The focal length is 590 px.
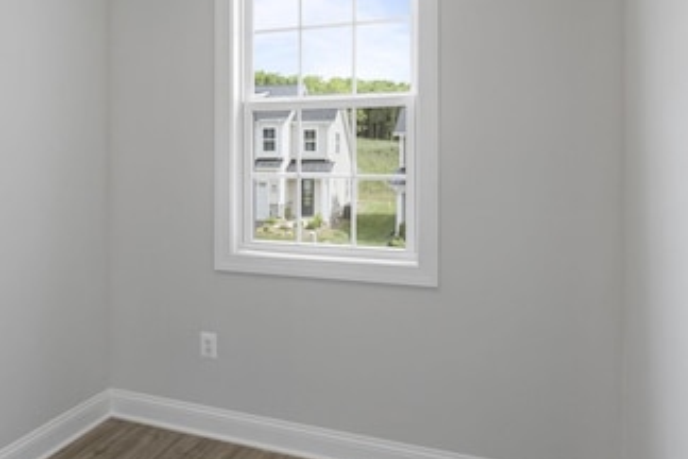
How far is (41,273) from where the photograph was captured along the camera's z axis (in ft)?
8.36

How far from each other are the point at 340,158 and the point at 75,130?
1.29 metres

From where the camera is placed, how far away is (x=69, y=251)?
8.91ft

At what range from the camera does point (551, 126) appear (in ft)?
8.00

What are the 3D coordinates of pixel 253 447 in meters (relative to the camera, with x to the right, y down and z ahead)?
(-0.45, 1.01, 2.86)

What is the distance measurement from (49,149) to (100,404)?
52.9 inches

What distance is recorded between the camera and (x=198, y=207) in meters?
2.86

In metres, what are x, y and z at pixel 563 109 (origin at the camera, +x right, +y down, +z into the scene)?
(0.83, -0.47, 2.42)

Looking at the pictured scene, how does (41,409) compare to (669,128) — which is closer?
(669,128)

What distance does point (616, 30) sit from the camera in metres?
2.35

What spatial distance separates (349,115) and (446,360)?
3.75 feet

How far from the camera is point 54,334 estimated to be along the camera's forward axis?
2.65 m

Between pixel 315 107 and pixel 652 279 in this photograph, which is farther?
pixel 315 107

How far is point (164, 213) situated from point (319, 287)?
2.88ft

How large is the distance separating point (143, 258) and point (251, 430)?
100cm

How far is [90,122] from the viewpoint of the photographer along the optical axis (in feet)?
9.20

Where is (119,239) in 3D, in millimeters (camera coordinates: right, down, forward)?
(-1187, 49, 2990)

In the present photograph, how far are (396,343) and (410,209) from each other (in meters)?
0.58

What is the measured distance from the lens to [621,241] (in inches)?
95.4

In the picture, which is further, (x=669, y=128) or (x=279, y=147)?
(x=279, y=147)

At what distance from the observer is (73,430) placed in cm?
279
